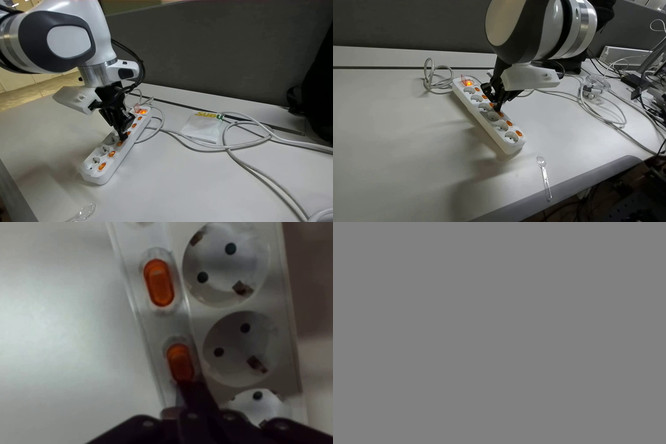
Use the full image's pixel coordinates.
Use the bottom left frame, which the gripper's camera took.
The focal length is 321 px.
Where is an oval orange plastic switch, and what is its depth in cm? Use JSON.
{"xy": [180, 361], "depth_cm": 16.3}
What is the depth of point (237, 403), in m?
0.18
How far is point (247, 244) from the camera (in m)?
0.15
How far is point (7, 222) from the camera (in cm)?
17.8
